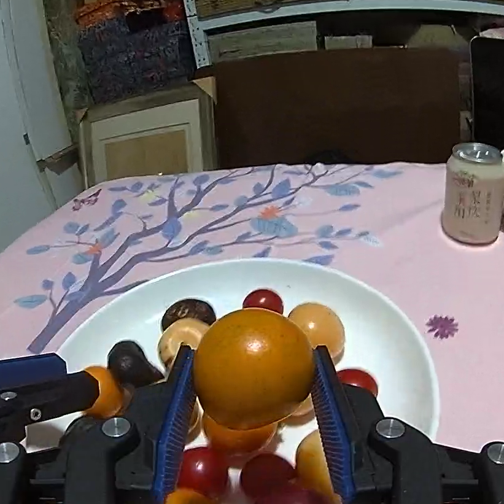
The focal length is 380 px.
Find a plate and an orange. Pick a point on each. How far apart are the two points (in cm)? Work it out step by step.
Plate: at (399, 327), depth ≈ 23.1 cm
Orange: at (252, 374), depth ≈ 10.2 cm
Gap across the image ≈ 9.6 cm
Depth gap = 23.1 − 10.2 = 12.9 cm
Straight-line distance = √(gap across the image² + depth gap²) = √(9.6² + 12.9²) = 16.1 cm
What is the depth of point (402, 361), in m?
0.216
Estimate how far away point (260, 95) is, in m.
1.195
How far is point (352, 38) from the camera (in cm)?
105.8
